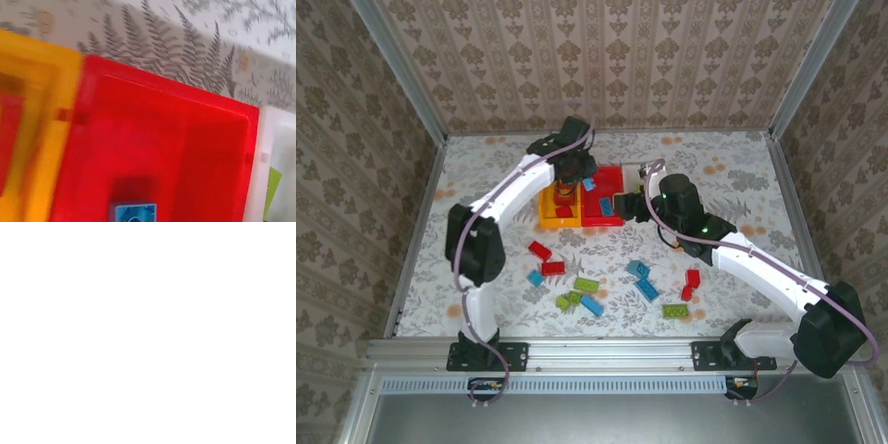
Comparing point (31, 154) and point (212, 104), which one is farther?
point (31, 154)

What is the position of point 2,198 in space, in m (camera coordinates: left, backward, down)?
(0.102, -0.213, 0.062)

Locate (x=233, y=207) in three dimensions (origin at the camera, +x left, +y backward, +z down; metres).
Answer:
(-0.054, -0.197, 0.061)

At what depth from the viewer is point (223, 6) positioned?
0.306 m

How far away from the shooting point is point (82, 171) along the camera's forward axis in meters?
0.236

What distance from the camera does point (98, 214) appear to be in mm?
237

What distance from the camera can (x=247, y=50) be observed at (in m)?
0.312

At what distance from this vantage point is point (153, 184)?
10.14 inches

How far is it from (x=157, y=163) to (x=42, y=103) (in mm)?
103

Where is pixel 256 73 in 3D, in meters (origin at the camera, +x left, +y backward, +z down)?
(-0.104, -0.314, -0.036)

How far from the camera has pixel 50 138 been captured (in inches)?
6.20

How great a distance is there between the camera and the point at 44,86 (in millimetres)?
227

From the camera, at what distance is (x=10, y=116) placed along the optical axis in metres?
0.191

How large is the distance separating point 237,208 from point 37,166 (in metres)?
0.125

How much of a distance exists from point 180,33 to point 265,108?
10.8cm

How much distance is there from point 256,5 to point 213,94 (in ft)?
0.543

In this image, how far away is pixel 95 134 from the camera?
9.54 inches

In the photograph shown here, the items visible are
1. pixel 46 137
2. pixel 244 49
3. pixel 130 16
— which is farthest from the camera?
pixel 244 49

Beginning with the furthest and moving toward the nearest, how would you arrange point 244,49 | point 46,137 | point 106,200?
point 244,49 > point 106,200 > point 46,137

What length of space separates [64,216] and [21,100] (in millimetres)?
81

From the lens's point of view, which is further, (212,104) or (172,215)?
(172,215)

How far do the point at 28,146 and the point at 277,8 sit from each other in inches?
10.76

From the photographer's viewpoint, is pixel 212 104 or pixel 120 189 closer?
pixel 212 104
